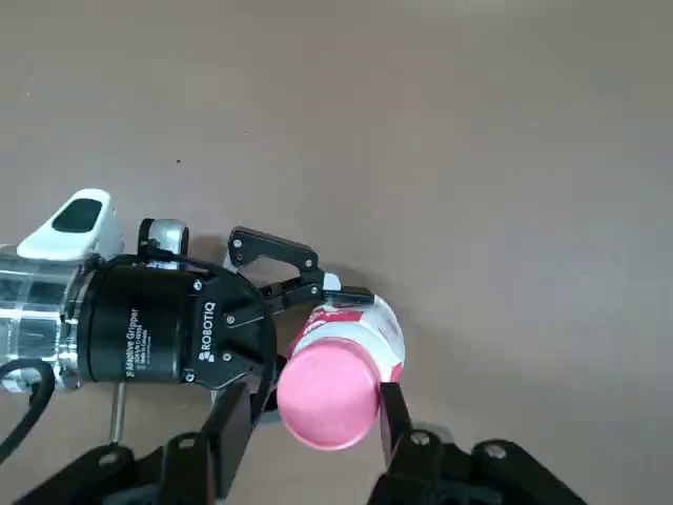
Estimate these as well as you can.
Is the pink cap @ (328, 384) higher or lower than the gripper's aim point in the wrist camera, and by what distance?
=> up: 0.3 cm
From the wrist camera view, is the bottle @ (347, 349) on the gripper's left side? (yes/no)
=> no
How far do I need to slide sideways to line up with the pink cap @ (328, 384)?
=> right: 0.5 cm
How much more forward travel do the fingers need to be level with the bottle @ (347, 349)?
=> around 0.9 cm
